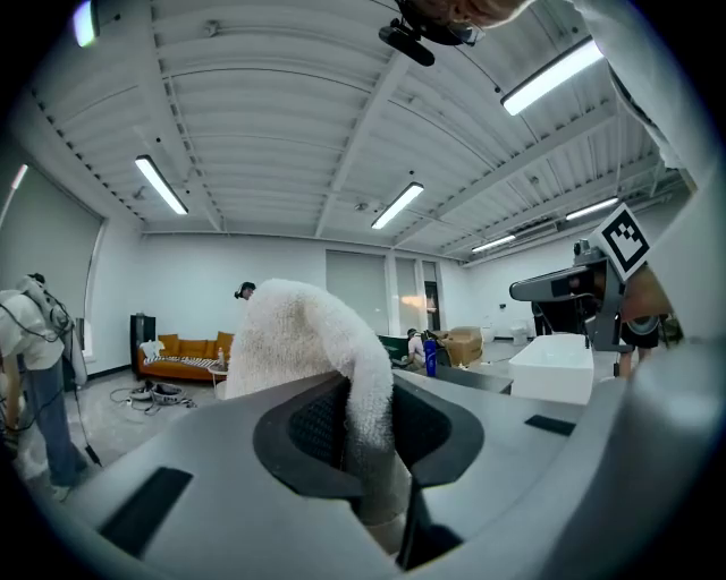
Of point column 373, row 131 and point column 512, row 357, the one with the larger depth is point column 512, row 357.
As the crow flies, point column 373, row 131 to point column 512, row 357 is 14.8ft.
The range from the camera to point column 294, row 271 is 10.9ft.
Measured from the camera, point column 207, row 331 is 8.0ft away.
In camera coordinates, point column 356, row 296 has a depth of 12.7ft.
The distance separating point column 354, row 248 and point column 294, row 271 is roughly 4.9ft.
